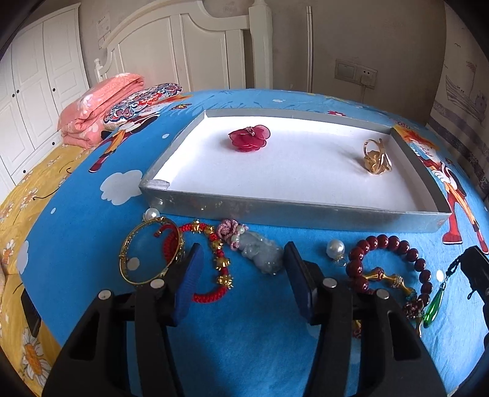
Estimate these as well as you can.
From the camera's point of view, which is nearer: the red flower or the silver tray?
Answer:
the silver tray
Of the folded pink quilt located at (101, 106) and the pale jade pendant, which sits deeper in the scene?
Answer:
the folded pink quilt
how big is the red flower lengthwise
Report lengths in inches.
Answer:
1.8 in
